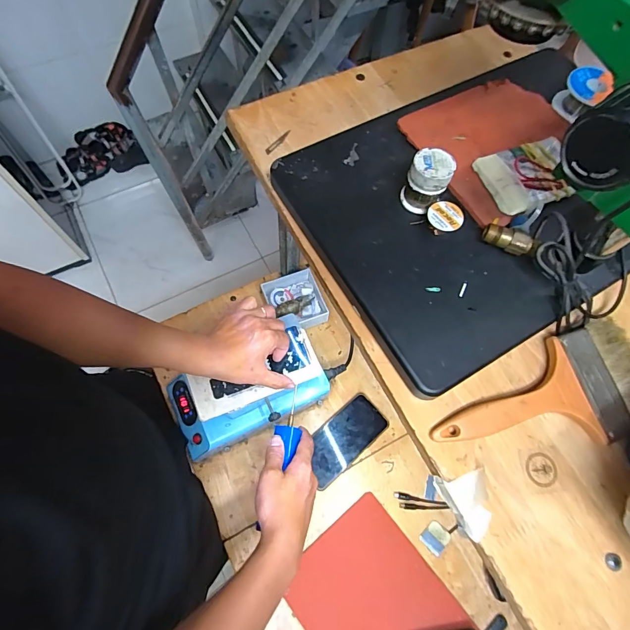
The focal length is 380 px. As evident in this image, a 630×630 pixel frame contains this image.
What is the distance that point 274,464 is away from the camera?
18.54 inches

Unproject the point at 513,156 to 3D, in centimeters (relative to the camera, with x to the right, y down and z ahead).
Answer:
(18.3, -14.6, 35.0)

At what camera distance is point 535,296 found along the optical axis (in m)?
0.315

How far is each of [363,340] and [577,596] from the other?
226mm

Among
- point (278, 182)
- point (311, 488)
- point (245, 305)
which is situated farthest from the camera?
point (245, 305)

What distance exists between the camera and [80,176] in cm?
162.2

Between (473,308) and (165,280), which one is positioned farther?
(165,280)

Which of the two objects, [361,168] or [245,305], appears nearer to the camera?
[361,168]

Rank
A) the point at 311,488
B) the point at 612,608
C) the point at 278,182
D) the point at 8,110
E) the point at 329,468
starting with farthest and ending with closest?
the point at 8,110, the point at 329,468, the point at 311,488, the point at 278,182, the point at 612,608

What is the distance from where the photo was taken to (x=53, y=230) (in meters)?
1.206

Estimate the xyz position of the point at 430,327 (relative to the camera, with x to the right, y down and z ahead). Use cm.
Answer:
(9.2, 1.0, 30.2)

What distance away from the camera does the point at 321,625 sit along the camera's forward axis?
0.559m

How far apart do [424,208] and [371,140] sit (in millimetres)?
96

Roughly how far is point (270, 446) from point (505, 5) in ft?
1.586

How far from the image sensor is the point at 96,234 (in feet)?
5.136

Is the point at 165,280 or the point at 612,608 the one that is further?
the point at 165,280

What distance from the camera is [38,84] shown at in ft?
4.682

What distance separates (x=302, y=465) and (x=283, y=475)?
3.3 centimetres

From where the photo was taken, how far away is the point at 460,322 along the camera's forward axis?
304 millimetres

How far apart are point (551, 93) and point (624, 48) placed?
0.744 feet

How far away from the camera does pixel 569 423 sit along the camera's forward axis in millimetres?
298

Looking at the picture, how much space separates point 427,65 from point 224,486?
0.666 m

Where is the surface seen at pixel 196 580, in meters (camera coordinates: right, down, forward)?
(-0.145, 0.325, 0.466)
